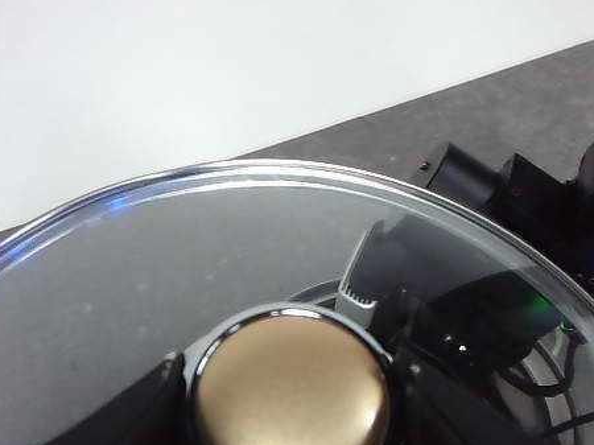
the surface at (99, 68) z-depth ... 76 cm
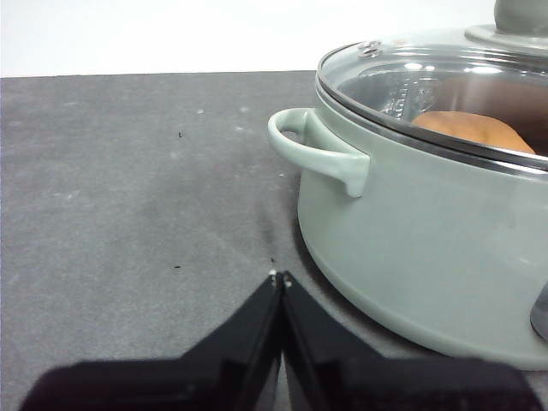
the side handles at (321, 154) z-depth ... 19 cm
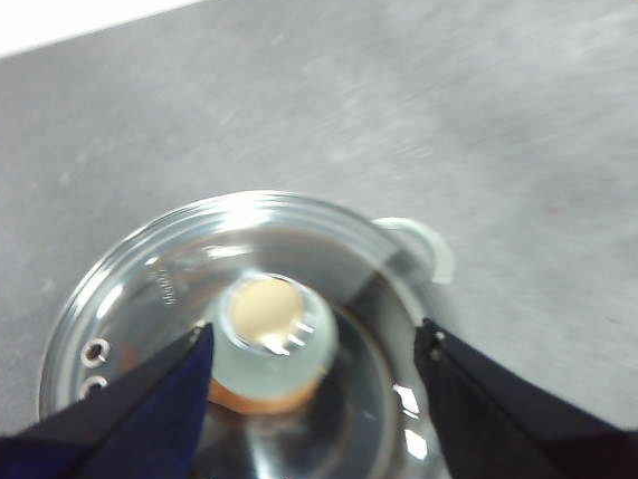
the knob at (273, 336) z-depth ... 24 cm
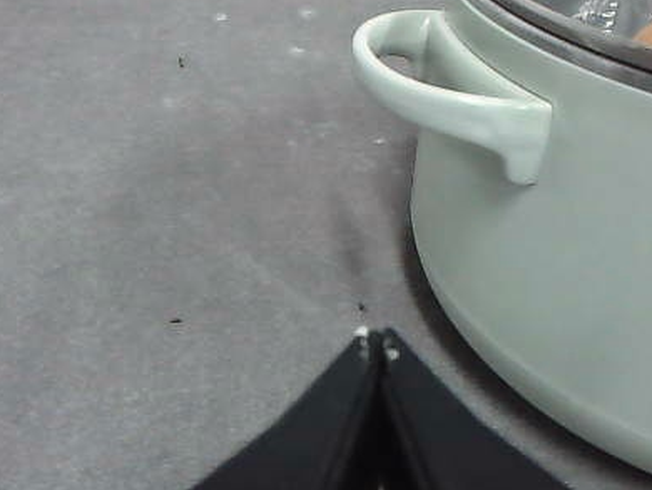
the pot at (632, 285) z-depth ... 19 cm
